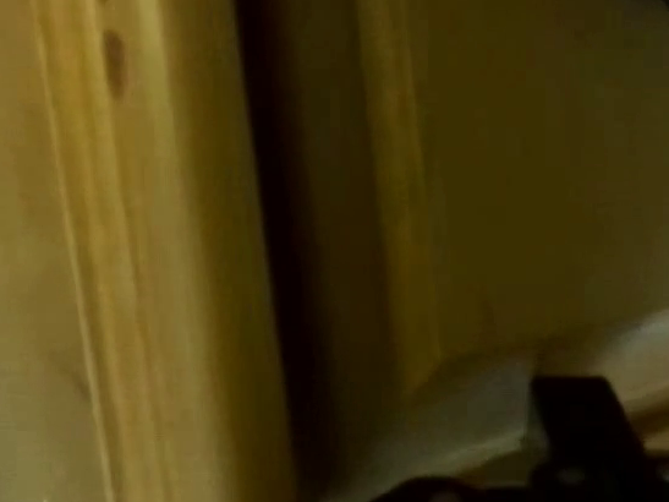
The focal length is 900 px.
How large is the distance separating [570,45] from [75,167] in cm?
8.9

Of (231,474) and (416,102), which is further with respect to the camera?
(416,102)

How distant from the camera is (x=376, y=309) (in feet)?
0.467

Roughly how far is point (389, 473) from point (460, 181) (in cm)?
4.9

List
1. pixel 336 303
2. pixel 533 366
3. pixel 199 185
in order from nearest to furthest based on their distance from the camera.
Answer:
pixel 199 185, pixel 336 303, pixel 533 366

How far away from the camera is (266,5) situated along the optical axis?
13.3cm

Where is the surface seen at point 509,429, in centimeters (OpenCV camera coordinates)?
(3.2, 3.2, 15.9)

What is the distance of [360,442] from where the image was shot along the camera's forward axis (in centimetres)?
14.1

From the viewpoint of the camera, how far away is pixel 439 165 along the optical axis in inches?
5.76

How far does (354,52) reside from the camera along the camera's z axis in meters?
0.140

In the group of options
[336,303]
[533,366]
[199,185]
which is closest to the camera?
[199,185]

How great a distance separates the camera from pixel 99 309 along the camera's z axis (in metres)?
0.122

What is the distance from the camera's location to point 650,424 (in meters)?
0.185

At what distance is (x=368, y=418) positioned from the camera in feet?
0.465

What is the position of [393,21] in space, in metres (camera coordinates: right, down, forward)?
(0.009, -0.035, 0.142)

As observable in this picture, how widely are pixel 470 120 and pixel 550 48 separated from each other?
23 mm

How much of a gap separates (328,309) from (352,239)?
12mm

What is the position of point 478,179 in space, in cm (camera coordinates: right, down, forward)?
(2.4, -1.2, 15.0)

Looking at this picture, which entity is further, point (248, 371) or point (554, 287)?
point (554, 287)

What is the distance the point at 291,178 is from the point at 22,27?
0.136ft

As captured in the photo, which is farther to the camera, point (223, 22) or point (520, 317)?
point (520, 317)

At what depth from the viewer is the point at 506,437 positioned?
0.520 ft
